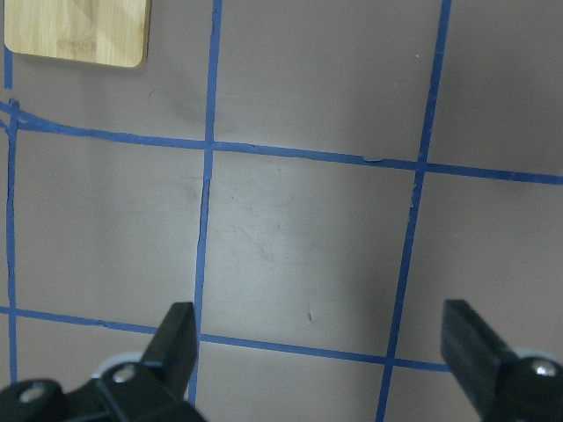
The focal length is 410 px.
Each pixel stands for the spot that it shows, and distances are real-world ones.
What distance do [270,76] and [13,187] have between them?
33.6cm

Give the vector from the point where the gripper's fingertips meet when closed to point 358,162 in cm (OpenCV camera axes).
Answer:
(6.7, -9.2, 30.2)

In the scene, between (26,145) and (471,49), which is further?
(26,145)

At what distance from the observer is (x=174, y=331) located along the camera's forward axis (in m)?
0.12

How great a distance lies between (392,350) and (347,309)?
76 millimetres

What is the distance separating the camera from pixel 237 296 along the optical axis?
0.50 meters

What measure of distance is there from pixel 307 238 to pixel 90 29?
1.095ft

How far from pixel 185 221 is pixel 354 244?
7.92 inches

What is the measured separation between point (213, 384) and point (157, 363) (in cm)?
45.5

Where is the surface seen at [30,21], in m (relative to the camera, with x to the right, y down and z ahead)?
(-0.285, -0.208, 0.452)

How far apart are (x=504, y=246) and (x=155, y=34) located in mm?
457

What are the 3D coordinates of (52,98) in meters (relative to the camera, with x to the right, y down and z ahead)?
(-0.271, -0.127, 0.471)

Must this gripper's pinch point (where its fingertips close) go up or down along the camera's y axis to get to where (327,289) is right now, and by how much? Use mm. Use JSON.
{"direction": "down", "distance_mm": 57}

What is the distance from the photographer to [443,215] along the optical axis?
18.31 inches

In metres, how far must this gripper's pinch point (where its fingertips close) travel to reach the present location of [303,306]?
0.34

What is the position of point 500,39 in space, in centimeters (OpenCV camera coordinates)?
(22.1, -17.9, 42.8)

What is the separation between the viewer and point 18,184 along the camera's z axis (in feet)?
1.61

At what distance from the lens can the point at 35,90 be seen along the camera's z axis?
0.47 meters

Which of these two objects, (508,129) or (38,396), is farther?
(508,129)

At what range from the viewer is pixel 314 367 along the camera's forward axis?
508 millimetres

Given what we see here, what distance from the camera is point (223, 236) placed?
19.17 inches

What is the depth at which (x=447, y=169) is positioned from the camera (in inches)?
17.93

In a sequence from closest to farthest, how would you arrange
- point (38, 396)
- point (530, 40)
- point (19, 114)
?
point (38, 396) < point (530, 40) < point (19, 114)

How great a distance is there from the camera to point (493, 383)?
0.348ft

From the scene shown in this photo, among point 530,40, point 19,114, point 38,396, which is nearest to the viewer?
point 38,396

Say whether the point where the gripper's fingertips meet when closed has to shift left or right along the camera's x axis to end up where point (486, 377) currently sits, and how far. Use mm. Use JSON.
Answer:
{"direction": "right", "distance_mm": 42}
